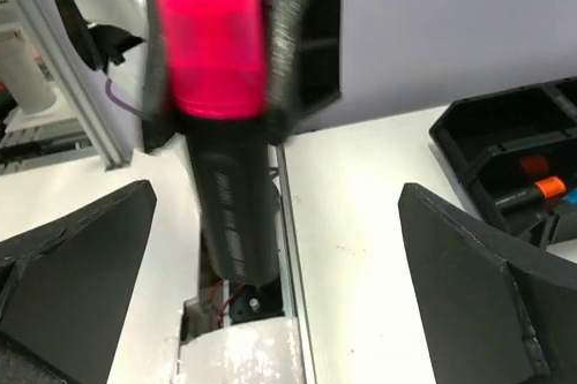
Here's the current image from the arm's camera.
Give me the range from the camera to the pink-red cap. Round it.
0.11 m

left or right of the jaws: the pink-red cap
left

